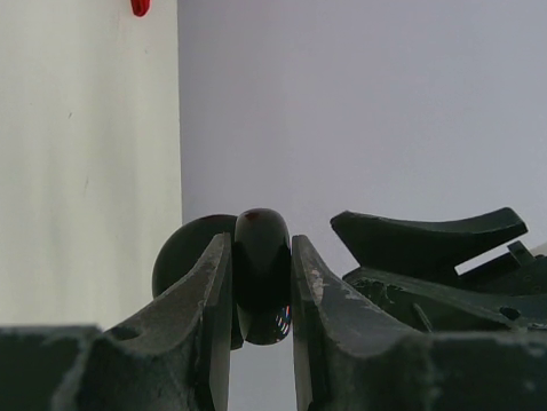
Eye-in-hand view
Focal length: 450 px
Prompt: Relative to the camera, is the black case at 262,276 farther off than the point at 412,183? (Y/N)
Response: N

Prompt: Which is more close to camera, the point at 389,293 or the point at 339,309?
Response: point at 339,309

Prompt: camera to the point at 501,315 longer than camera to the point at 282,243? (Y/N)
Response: Y

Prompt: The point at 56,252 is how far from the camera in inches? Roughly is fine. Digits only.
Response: 12

